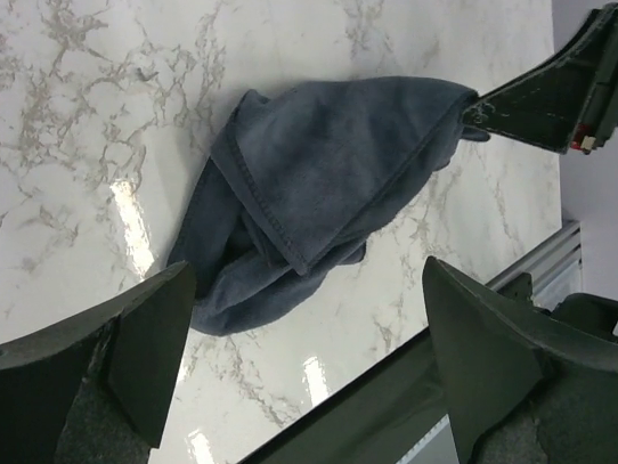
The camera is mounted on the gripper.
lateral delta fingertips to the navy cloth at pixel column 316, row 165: right: 6 millimeters
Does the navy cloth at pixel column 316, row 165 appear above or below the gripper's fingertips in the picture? above
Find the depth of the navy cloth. 331 millimeters
